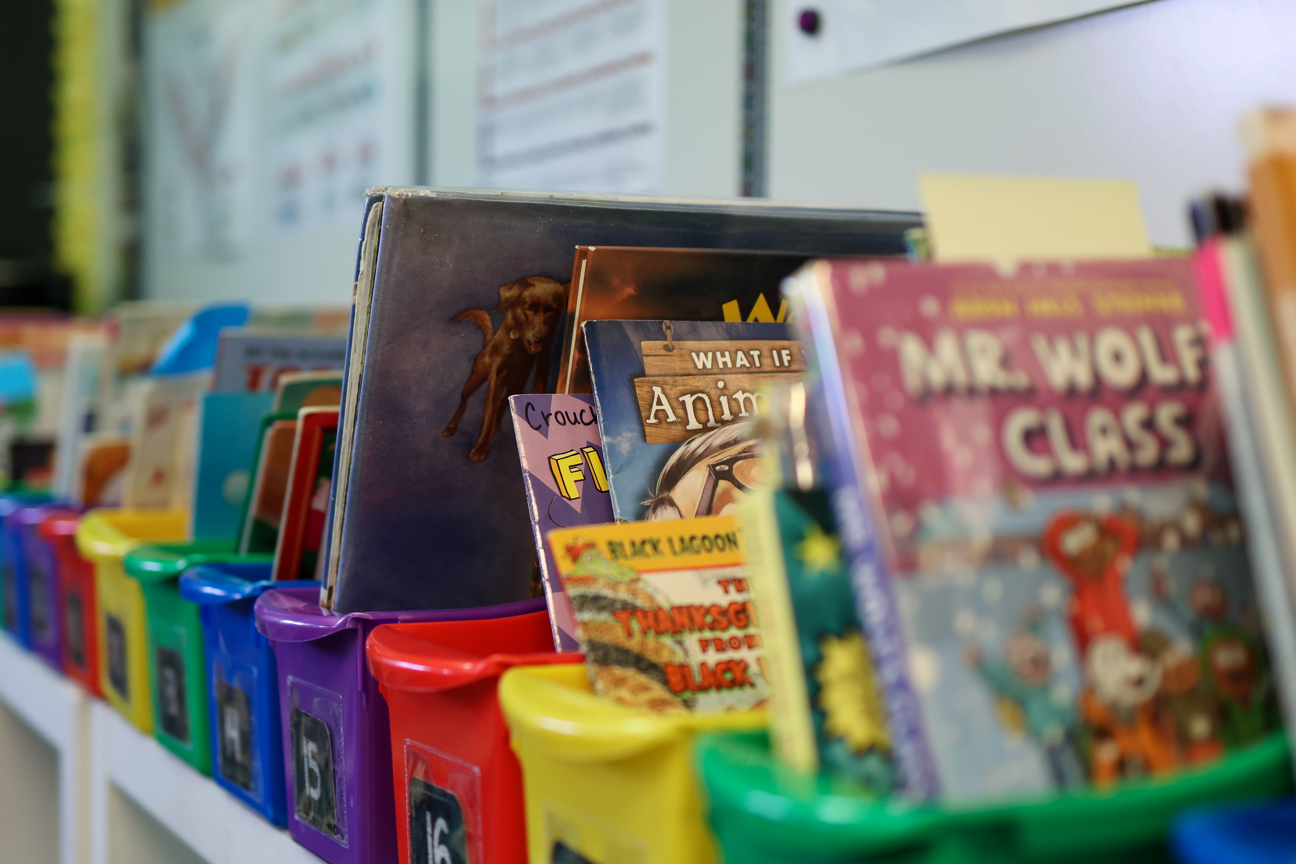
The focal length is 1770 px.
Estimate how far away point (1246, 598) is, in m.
0.665
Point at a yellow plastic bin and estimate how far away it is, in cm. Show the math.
Location: (123, 602)
Edges: (123, 512), (131, 722)
Size in the image = sqrt((131 - 123)^2 + (722 - 512)^2) = 210 px
Real size ≈ 13.9 cm
Depth = focal length * real size / size in the image = 1770 * 13.9 / 210 = 117.2 cm
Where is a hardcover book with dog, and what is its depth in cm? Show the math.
Location: (483, 354)
Edges: (323, 597), (649, 204)
Size in the image = sqrt((649 - 323)^2 + (597 - 204)^2) = 511 px
Real size ≈ 25.7 cm
Depth = focal length * real size / size in the image = 1770 * 25.7 / 511 = 89.0 cm
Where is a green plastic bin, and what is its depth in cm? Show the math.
Location: (178, 641)
Edges: (175, 543), (185, 761)
Size in the image = sqrt((185 - 175)^2 + (761 - 543)^2) = 218 px
Real size ≈ 13.2 cm
Depth = focal length * real size / size in the image = 1770 * 13.2 / 218 = 107.2 cm
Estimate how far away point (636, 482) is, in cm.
85.3
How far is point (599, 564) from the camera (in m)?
0.783
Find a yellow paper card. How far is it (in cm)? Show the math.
Location: (1030, 218)
Edges: (927, 213), (1144, 226)
Size in the image = sqrt((1144 - 927)^2 + (226 - 213)^2) = 217 px
Real size ≈ 8.7 cm
Depth = focal length * real size / size in the image = 1770 * 8.7 / 217 = 71.0 cm
